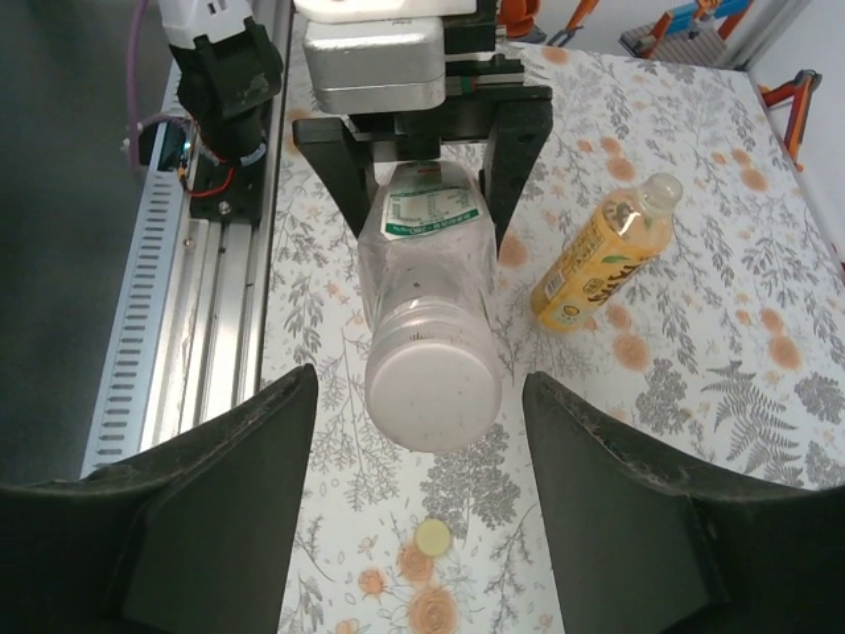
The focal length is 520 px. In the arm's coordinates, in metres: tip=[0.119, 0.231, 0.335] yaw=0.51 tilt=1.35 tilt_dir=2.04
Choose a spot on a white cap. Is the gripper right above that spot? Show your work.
White cap: pixel (432, 390)
Where the gripper would land: (419, 381)
Error right in the picture ≈ 0.004 m
Error up in the picture ≈ -0.003 m
Picture right, in the arm's axes = (cos(yaw), sin(yaw)) = (cos(0.51), sin(0.51)) = (0.873, 0.488)
Picture up, in the arm's axes = (-sin(yaw), cos(yaw)) = (-0.488, 0.873)
Move = error right * picture right + error up * picture up = 0.004 * (0.873, 0.488) + (-0.003) * (-0.488, 0.873) = (0.005, -0.001) m
Target = tip + move = (0.119, 0.231) + (0.005, -0.001) = (0.124, 0.230) m
Distance to move = sqrt(0.005^2 + (-0.001)^2) = 0.005 m
Lined up (within 0.02 m)? 0.005 < 0.02, so yes
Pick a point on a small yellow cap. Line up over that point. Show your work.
Small yellow cap: pixel (432, 538)
Where the gripper would land: (419, 381)
Error right in the picture ≈ 0.073 m
Error up in the picture ≈ -0.018 m
Picture right, in the arm's axes = (cos(yaw), sin(yaw)) = (cos(0.51), sin(0.51)) = (0.873, 0.488)
Picture up, in the arm's axes = (-sin(yaw), cos(yaw)) = (-0.488, 0.873)
Move = error right * picture right + error up * picture up = 0.073 * (0.873, 0.488) + (-0.018) * (-0.488, 0.873) = (0.073, 0.020) m
Target = tip + move = (0.119, 0.231) + (0.073, 0.020) = (0.192, 0.251) m
Distance to move = sqrt(0.073^2 + 0.020^2) = 0.076 m
Lined up before the move (within 0.02 m)? 0.076 >= 0.02, so no
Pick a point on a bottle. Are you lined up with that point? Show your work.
Bottle: pixel (626, 231)
Where the gripper would land: (419, 381)
Error right in the picture ≈ 0.187 m
Error up in the picture ≈ 0.187 m
Picture right, in the arm's axes = (cos(yaw), sin(yaw)) = (cos(0.51), sin(0.51)) = (0.873, 0.488)
Picture up, in the arm's axes = (-sin(yaw), cos(yaw)) = (-0.488, 0.873)
Move = error right * picture right + error up * picture up = 0.187 * (0.873, 0.488) + 0.187 * (-0.488, 0.873) = (0.072, 0.255) m
Target = tip + move = (0.119, 0.231) + (0.072, 0.255) = (0.191, 0.486) m
Distance to move = sqrt(0.072^2 + 0.255^2) = 0.265 m
Lined up (within 0.02 m)? 0.265 >= 0.02, so no
